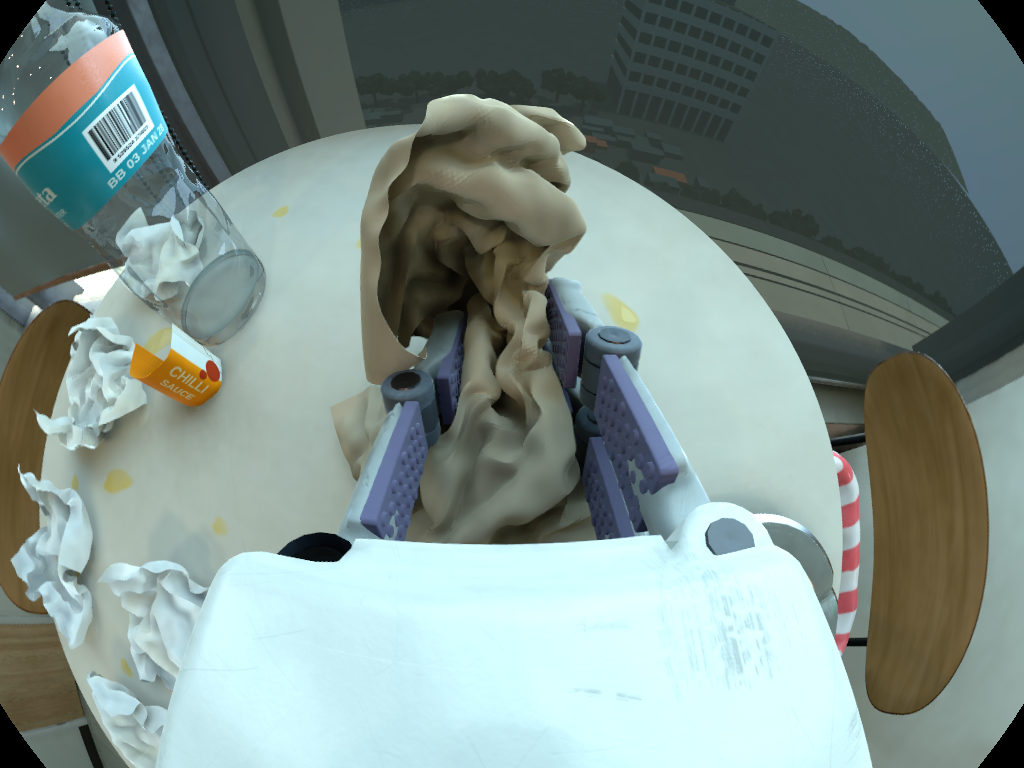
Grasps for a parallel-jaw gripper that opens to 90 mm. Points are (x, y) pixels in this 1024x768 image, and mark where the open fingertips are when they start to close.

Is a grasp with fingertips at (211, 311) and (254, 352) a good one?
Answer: No

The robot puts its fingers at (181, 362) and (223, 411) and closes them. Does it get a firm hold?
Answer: Yes

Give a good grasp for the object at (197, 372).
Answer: [[171, 450], [241, 317]]

